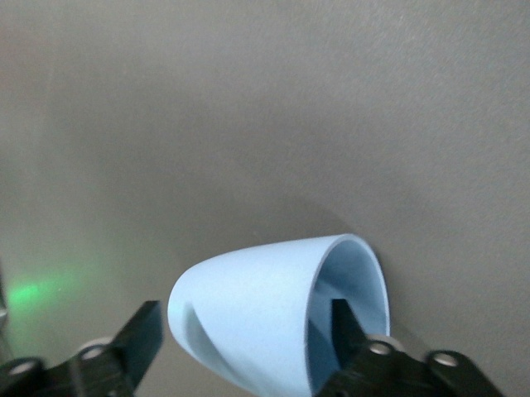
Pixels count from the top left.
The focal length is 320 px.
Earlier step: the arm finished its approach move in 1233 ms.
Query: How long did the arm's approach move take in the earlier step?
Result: The approach move took 1233 ms.
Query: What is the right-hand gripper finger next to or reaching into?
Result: The right-hand finger reaches into the open end of the pale blue cup.
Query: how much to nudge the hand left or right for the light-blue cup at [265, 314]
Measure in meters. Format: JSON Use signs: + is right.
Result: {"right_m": 0.01}
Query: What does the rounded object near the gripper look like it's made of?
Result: It looks like it's made of smooth plastic, though it could be another smooth material.
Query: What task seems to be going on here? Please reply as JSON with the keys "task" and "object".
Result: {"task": "grasping or handling", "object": "light-blue cup"}
